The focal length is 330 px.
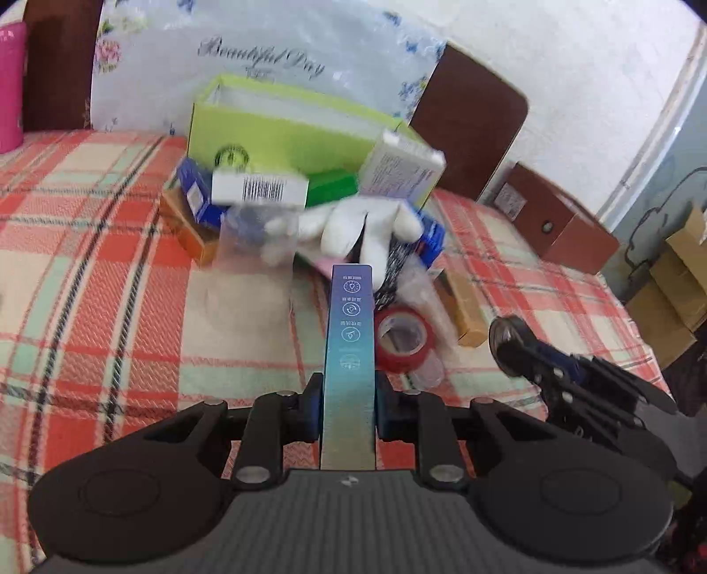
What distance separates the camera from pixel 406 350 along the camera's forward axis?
234mm

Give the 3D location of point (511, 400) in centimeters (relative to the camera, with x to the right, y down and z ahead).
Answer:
(15.1, 9.4, 26.8)

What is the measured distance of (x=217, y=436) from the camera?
0.079 m

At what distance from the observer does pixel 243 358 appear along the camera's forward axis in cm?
20.3

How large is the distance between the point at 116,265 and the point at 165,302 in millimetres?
57

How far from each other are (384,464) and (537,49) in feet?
2.144

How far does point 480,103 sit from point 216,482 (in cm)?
58.0

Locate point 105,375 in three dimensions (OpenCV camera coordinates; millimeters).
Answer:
(-146, 46, 154)

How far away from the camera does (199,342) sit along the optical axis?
7.79 inches

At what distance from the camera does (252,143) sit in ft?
0.921

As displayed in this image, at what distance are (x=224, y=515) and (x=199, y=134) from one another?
311 mm

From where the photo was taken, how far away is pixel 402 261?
0.249 m

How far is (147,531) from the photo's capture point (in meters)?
0.037

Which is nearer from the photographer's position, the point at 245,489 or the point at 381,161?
the point at 245,489

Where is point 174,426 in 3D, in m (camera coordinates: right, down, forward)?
(-0.048, 0.036, 0.077)

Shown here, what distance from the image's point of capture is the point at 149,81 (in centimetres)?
30.5

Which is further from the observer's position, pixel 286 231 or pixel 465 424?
pixel 286 231

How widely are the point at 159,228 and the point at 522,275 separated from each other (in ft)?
1.541

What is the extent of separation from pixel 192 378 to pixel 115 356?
0.178ft

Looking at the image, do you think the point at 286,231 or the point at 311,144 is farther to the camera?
the point at 311,144

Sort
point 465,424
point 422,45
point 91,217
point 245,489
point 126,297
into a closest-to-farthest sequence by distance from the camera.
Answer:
1. point 245,489
2. point 465,424
3. point 126,297
4. point 91,217
5. point 422,45

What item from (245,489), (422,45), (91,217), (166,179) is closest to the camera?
(245,489)

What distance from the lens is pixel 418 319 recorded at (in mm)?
242
